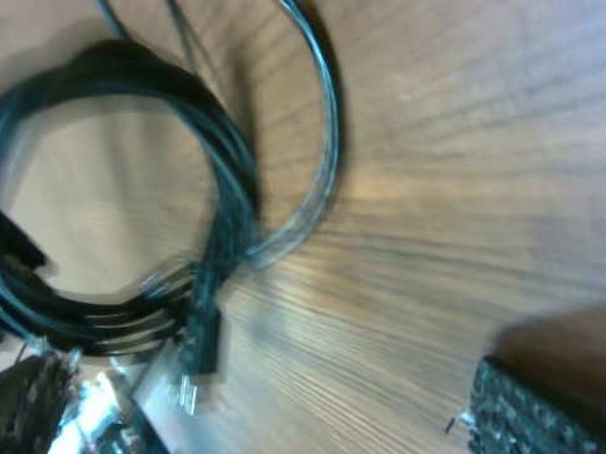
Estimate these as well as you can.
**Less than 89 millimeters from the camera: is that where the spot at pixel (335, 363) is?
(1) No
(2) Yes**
(1)

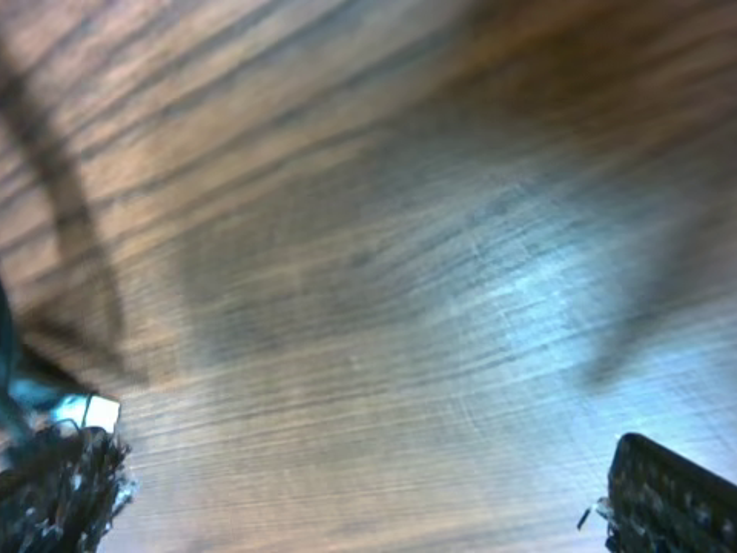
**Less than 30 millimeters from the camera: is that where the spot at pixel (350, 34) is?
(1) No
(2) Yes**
(1)

